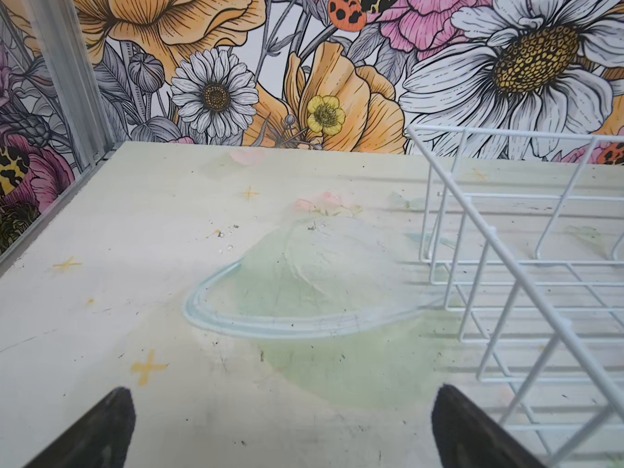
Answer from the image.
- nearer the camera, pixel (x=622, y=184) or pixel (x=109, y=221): pixel (x=109, y=221)
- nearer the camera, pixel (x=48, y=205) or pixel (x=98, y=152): pixel (x=48, y=205)
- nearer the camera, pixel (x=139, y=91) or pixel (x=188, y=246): pixel (x=188, y=246)
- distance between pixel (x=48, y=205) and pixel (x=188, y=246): 9.9 in
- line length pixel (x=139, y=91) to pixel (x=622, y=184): 27.8 in
